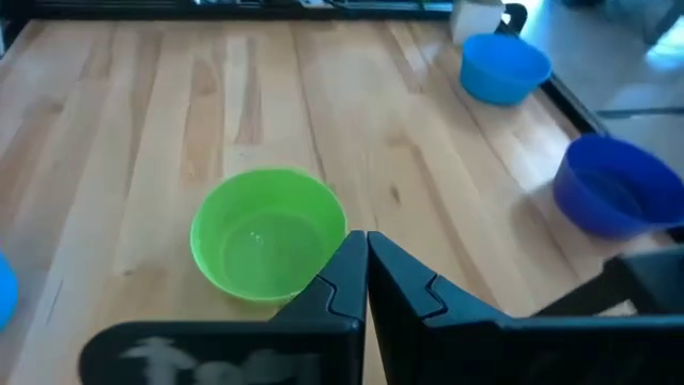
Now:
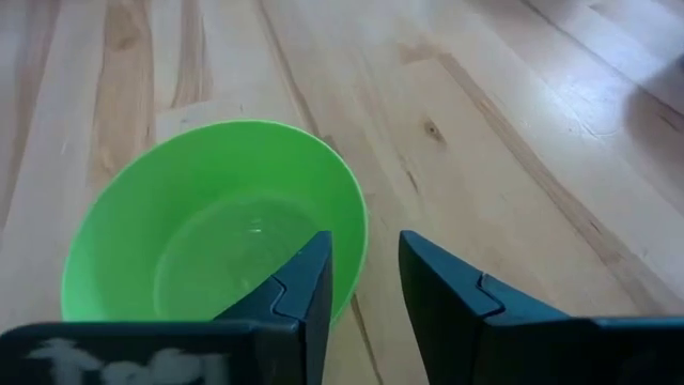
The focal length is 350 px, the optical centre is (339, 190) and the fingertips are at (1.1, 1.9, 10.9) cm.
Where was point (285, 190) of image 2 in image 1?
[303, 212]
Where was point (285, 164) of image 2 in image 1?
[307, 197]
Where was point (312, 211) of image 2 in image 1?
[316, 226]
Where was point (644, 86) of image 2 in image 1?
[529, 194]
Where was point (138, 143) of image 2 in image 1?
[212, 163]
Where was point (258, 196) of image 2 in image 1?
[285, 211]
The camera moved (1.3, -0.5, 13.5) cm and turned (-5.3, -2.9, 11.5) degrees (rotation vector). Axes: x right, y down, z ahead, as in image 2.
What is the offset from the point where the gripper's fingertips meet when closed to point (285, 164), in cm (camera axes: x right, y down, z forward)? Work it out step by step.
Same point in image 1: (307, 197)
Lens distortion: small
With the camera's turn undone = (307, 197) rotated by (5.3, 2.9, -11.5) degrees = (323, 169)
Parallax in x = 323 - 285 = 38 px
Pixels from centre = 323 - 339 = -16 px
Depth = (focal length * move right - pixels from centre * move ahead) / parallax = (350 * 1.3 - (-16) * 13.5) / 38 = (455 - (-216)) / 38 = 671 / 38 = 17.7 cm
Right of the camera = (x - centre x) * depth / focal length = (285 - 339) * 17.7 / 350 = -2.7 cm
Down from the camera = (y - centre y) * depth / focal length = (164 - 190) * 17.7 / 350 = -1.3 cm
Offset = (right, down, depth) - fingertips = (-2.7, -1.3, 17.7) - (1.1, 1.9, 10.9) = (-3.8, -3.2, 6.8) cm
Between the fingers? no
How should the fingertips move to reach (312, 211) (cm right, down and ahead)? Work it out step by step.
Same point in image 1: (316, 226)
Lens distortion: small
With the camera's turn undone = (316, 226) rotated by (5.3, 2.9, -11.5) degrees = (338, 196)
Parallax in x = 338 - 312 = 26 px
Pixels from centre = 338 - 339 = -1 px
Depth = (focal length * move right - pixels from centre * move ahead) / parallax = (350 * 1.3 - (-1) * 13.5) / 26 = (455 - (-13.5)) / 26 = 468.5 / 26 = 18.0 cm
Right of the camera = (x - centre x) * depth / focal length = (312 - 339) * 18.0 / 350 = -1.4 cm
Down from the camera = (y - centre y) * depth / focal length = (211 - 190) * 18.0 / 350 = 1.1 cm
Offset = (right, down, depth) - fingertips = (-1.4, 1.1, 18.0) - (1.1, 1.9, 10.9) = (-2.5, -0.8, 7.1) cm
Between the fingers? no
